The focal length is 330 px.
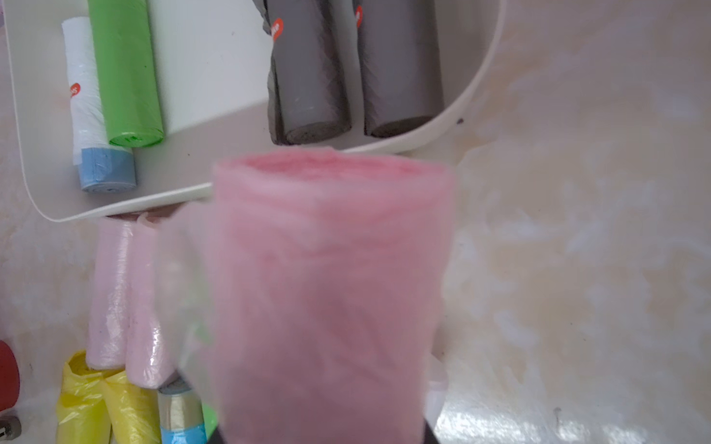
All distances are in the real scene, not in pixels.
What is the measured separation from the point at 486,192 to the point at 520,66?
71 mm

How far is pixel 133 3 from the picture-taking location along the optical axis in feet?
0.831

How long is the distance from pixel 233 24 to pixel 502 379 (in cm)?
31.3

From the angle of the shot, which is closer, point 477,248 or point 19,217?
point 477,248

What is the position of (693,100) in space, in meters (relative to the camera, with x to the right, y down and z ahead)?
(0.166, -0.057, 0.187)

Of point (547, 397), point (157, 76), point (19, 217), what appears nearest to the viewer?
point (547, 397)

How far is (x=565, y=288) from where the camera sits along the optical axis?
206 mm

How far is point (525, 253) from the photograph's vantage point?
21.1 centimetres

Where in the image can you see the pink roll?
[330, 303]

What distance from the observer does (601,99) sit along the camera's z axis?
197 millimetres

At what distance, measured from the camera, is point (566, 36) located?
0.654ft

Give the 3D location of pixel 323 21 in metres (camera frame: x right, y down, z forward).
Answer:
(-0.021, -0.114, 0.195)

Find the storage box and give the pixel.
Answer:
(204,52)

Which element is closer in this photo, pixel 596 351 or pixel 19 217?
pixel 596 351

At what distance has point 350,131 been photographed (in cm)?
22.2

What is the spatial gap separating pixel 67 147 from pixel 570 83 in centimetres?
38.9

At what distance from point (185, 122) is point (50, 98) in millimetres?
121

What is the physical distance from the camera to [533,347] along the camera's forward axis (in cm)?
21.2

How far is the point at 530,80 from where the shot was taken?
0.205 metres
